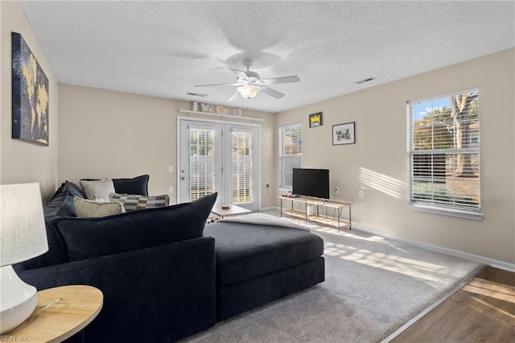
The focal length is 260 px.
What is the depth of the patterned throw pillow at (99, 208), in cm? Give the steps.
Edges: (73, 206), (125, 211)
Actual size: about 35.2 cm
Size in the image = sqrt((125 - 73)^2 + (211 - 206)^2) = 52 px
Depth = focal length * actual size / size in the image = 260 * 35.2 / 52 = 176.0 cm
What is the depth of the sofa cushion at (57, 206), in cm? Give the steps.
Edges: (44, 206), (74, 206)
Actual size: about 22.4 cm
Size in the image = 74 - 44 = 30 px
Depth = focal length * actual size / size in the image = 260 * 22.4 / 30 = 194.1 cm
